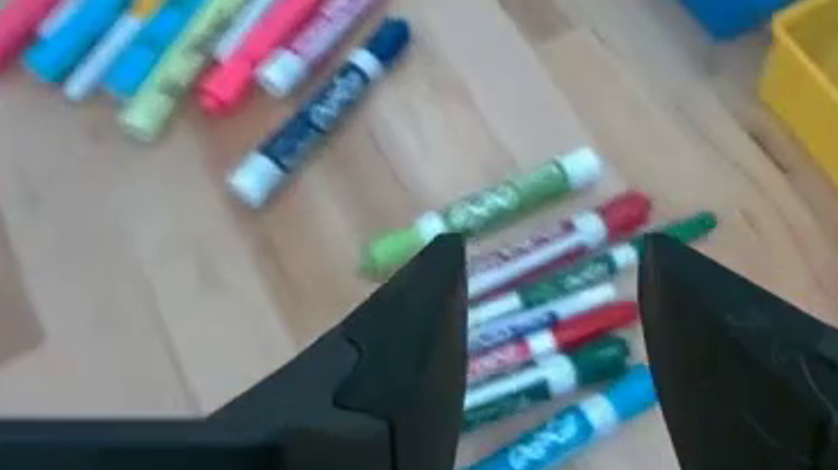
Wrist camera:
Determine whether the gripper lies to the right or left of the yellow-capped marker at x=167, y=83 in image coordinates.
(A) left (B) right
(B)
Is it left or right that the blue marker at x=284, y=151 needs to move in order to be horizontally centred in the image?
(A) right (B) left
(A)
